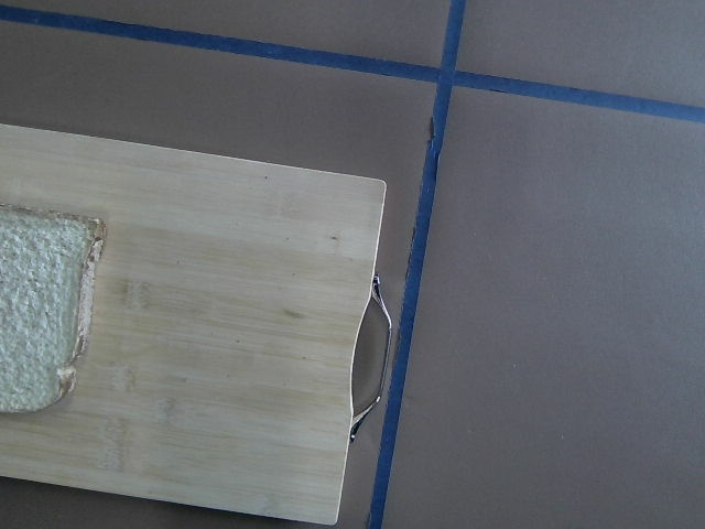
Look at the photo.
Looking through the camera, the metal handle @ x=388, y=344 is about 36.4 cm away.
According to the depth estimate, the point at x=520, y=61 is 35.8 cm from the camera.
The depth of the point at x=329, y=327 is 35.4 cm.
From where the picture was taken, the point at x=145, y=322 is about 35.3 cm away.
